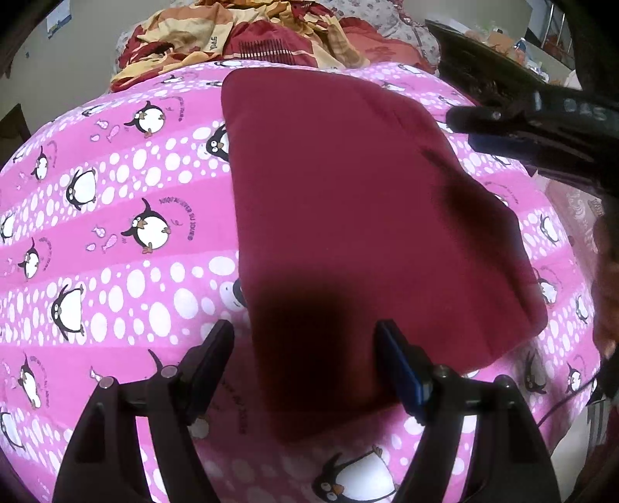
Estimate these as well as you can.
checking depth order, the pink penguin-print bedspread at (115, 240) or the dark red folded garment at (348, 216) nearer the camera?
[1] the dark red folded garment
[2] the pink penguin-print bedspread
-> 1
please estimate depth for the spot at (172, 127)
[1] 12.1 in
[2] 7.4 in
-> 2
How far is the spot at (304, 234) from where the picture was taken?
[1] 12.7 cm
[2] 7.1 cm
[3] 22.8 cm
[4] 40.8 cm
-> 1
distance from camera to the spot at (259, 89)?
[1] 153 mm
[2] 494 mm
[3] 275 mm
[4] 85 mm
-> 1
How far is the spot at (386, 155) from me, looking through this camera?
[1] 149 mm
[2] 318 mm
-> 1
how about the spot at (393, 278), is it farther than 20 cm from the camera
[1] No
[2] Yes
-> 1
